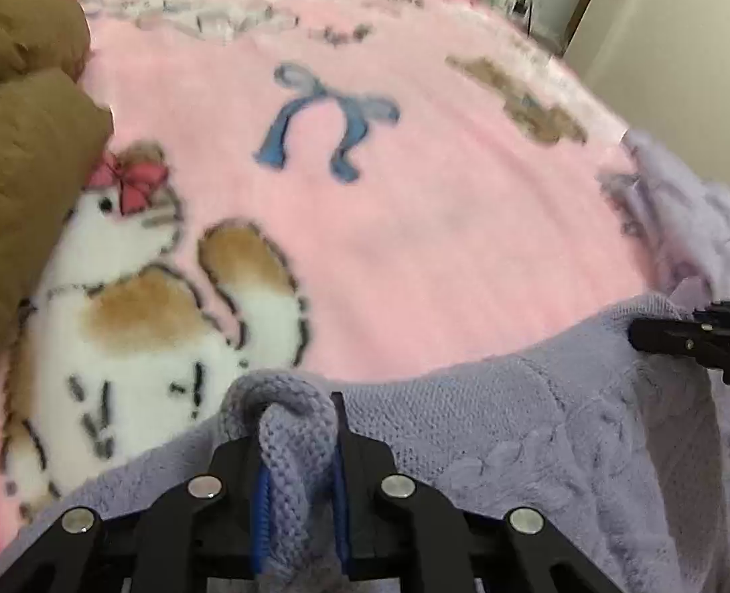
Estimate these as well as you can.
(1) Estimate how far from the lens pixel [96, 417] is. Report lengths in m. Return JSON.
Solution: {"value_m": 0.147}
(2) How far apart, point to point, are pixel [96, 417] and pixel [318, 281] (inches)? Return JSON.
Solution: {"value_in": 5.4}
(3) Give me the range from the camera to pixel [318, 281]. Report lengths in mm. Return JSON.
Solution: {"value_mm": 230}
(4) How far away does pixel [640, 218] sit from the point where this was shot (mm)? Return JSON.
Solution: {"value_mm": 380}
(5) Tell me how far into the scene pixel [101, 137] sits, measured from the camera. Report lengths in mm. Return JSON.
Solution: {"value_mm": 195}
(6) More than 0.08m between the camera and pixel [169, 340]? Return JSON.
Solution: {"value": true}
